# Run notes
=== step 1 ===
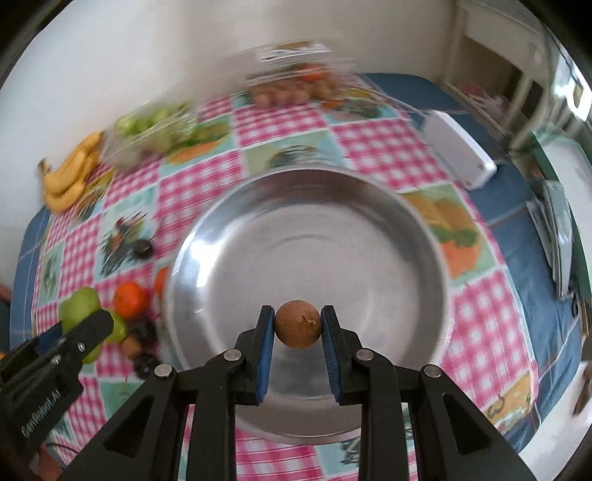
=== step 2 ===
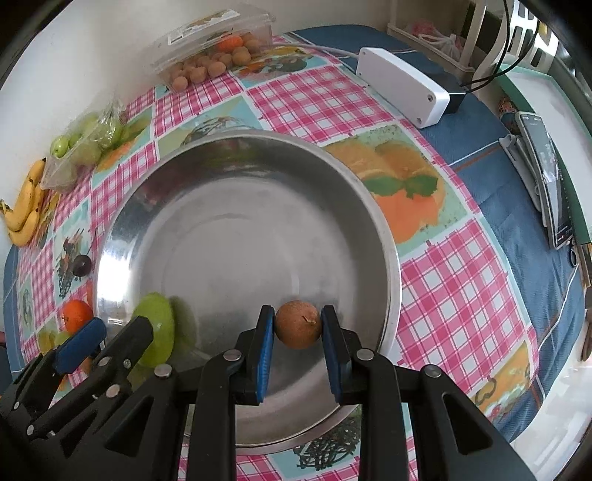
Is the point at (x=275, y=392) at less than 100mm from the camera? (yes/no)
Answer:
No
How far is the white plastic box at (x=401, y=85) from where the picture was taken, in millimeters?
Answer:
169
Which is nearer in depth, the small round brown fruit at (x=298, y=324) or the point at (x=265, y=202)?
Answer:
small round brown fruit at (x=298, y=324)
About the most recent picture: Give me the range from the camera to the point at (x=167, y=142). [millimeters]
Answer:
211
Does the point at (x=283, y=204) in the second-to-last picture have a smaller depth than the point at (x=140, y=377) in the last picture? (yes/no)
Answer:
No
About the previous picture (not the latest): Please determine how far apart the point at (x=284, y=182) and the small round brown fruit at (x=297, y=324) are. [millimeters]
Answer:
151
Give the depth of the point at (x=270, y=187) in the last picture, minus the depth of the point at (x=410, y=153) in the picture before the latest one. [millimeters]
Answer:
-70
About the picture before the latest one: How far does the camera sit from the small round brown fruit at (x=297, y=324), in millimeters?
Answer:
106
